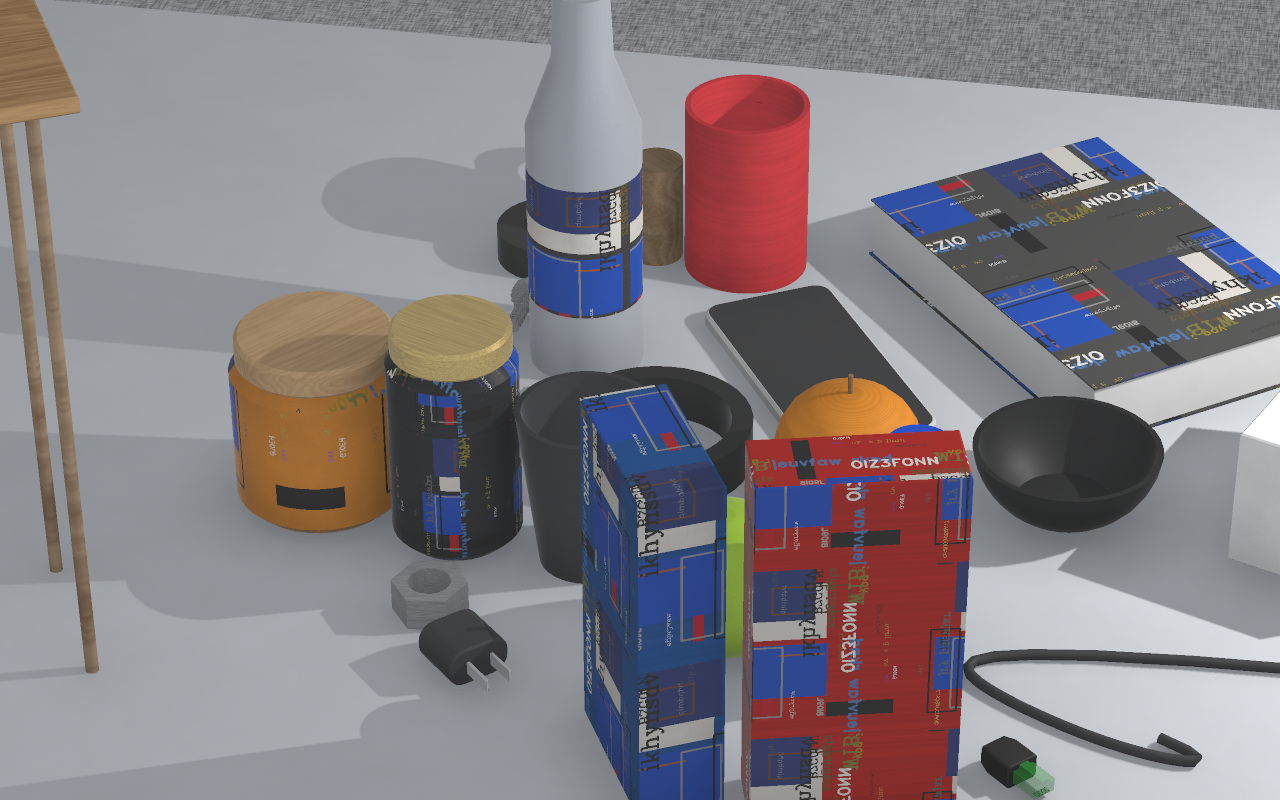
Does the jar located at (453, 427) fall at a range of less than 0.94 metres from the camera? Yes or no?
no

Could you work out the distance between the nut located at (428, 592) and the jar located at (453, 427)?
The straight-line distance between the nut located at (428, 592) and the jar located at (453, 427) is 0.08 metres.

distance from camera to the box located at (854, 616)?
Seen from the camera, the box located at (854, 616) lies at a depth of 1.52 metres.

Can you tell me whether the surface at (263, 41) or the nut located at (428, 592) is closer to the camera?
Weighing the surface at (263, 41) against the nut located at (428, 592) for camera distance, the nearer is the nut located at (428, 592).

